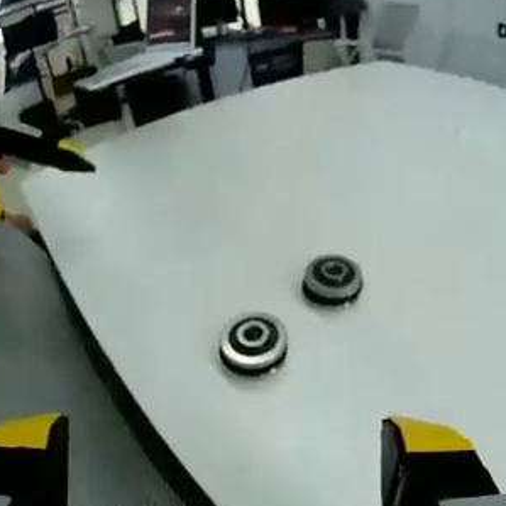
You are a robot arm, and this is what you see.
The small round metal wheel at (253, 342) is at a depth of 204 mm.
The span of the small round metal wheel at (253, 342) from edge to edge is 40 mm.
